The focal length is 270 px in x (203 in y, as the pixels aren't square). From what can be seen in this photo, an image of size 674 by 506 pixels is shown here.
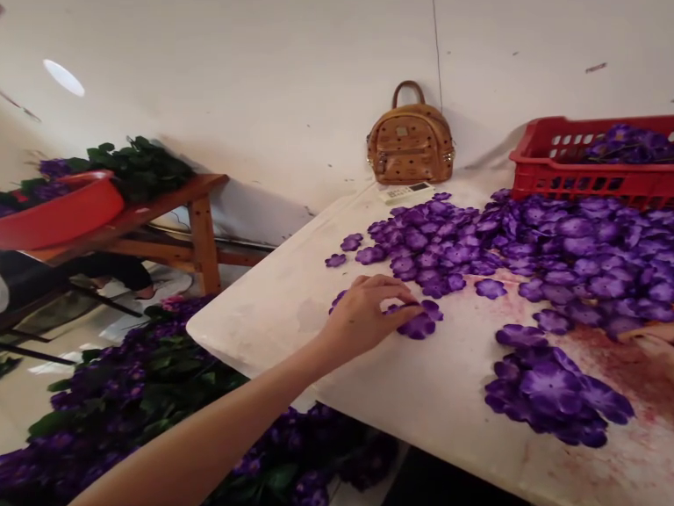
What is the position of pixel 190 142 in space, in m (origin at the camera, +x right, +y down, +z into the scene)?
(-0.579, -0.602, 1.237)

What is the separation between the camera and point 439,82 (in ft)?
1.699

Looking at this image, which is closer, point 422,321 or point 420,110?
point 422,321

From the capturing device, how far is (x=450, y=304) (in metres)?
0.347

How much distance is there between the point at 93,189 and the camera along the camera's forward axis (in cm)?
108.4

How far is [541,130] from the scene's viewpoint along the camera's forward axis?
0.450m

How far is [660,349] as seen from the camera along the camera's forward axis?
159 millimetres

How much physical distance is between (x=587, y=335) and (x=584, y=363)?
0.131ft

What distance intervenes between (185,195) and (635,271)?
4.640 feet

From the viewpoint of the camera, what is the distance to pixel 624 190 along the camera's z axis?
305mm

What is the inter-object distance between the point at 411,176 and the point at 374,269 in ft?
1.065

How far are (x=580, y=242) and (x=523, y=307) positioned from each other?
0.142 m

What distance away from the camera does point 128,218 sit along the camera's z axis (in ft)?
3.696

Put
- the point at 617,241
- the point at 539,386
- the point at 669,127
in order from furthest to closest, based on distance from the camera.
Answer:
the point at 669,127, the point at 617,241, the point at 539,386

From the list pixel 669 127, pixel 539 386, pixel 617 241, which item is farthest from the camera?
pixel 669 127

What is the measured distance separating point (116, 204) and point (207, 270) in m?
0.486

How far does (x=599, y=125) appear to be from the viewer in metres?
0.415

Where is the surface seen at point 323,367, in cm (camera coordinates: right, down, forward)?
(-0.9, 14.5, 27.2)

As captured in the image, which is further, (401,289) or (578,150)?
(578,150)

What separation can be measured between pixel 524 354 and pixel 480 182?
1.611 feet

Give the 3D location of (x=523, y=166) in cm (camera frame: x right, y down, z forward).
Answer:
(27.8, -17.1, 35.8)

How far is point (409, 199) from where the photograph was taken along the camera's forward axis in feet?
1.902
